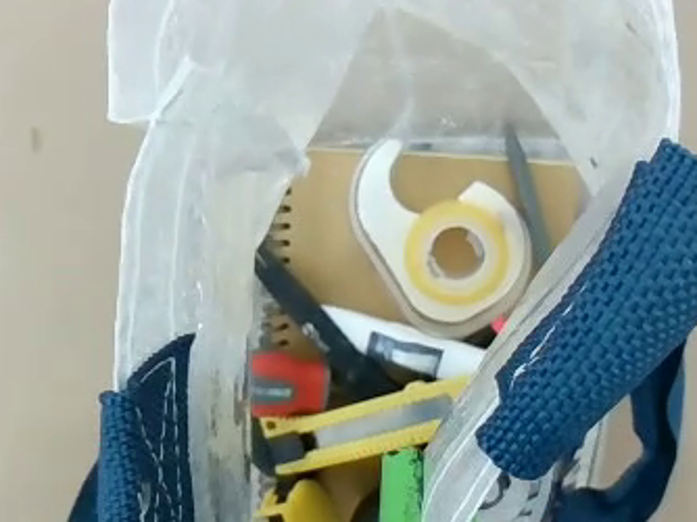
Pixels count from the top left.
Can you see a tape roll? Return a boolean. True
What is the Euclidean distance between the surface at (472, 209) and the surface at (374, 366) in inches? 3.1 inches
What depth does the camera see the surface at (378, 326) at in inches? 12.8 inches
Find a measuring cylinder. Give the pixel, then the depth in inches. I'd need a view that shows the measuring cylinder, and this one doesn't.
